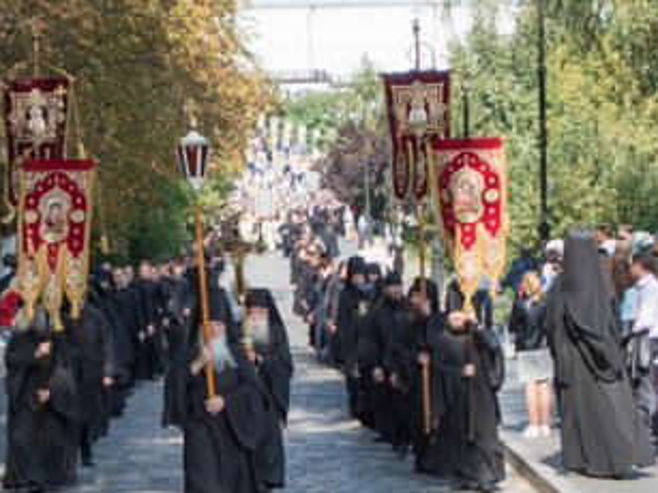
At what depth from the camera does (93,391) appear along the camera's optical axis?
2059cm

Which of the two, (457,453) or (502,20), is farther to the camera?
(502,20)

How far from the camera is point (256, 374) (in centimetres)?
1457

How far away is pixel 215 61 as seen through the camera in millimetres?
39323

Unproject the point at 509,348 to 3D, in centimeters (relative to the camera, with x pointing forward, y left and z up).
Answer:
(3491, -304, -172)

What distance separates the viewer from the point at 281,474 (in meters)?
16.8

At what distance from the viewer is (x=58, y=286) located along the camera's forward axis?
18106 mm

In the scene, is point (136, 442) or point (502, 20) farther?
point (502, 20)

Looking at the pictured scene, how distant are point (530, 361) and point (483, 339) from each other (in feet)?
10.2

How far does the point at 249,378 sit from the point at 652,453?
409 cm

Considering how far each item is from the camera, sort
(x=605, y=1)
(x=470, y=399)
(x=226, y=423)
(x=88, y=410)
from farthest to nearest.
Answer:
(x=605, y=1) → (x=88, y=410) → (x=470, y=399) → (x=226, y=423)

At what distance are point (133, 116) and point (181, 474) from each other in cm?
1641

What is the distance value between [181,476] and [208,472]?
4.73 meters

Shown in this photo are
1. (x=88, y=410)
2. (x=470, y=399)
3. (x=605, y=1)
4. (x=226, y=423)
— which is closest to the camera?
(x=226, y=423)

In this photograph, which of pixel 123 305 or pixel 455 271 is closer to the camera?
pixel 455 271

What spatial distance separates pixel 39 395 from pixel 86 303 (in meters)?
2.14

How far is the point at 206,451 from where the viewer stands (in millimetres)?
13984

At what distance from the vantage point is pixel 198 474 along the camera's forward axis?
45.4ft

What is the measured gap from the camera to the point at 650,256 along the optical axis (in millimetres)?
18427

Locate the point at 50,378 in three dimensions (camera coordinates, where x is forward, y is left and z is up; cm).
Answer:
(1758, 238, -112)

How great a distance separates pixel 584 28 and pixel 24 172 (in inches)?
495

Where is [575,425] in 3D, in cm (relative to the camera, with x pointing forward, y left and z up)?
(1678, -200, -145)

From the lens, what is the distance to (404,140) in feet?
90.7
